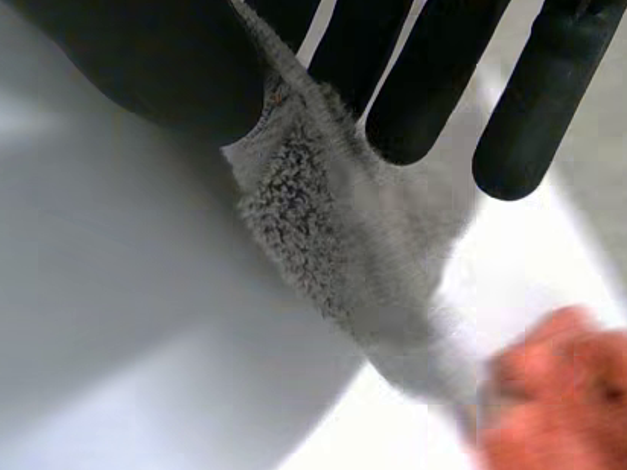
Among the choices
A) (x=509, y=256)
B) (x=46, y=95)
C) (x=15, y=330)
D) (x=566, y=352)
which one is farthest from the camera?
(x=509, y=256)

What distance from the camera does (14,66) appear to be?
187 millimetres

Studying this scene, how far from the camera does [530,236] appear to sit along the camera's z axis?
1.566ft

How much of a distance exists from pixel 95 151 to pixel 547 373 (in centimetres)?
22.9

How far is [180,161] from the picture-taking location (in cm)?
22.4

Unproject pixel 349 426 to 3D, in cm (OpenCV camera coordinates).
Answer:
(1.4, 7.2, 23.5)

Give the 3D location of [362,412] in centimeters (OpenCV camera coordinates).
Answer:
(2.0, 7.0, 24.4)

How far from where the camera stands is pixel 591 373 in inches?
11.61

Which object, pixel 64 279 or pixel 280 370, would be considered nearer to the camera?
pixel 64 279

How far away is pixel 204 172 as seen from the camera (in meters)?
0.232

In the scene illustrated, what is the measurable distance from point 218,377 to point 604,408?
0.637 ft

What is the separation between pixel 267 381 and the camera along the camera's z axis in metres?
0.214

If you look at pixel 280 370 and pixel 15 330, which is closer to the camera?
pixel 15 330

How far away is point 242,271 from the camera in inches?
8.90

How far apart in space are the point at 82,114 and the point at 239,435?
117 mm

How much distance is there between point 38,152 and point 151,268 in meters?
0.050

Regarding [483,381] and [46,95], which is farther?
[483,381]

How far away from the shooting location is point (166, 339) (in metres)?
0.191

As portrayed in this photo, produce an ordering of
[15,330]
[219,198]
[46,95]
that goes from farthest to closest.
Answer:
[219,198]
[46,95]
[15,330]

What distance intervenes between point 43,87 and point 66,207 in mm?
43

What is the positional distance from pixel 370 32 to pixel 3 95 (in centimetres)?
11.9

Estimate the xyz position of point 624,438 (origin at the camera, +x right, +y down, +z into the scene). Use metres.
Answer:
(0.143, 0.093, 0.280)

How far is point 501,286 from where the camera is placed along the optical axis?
39.2cm
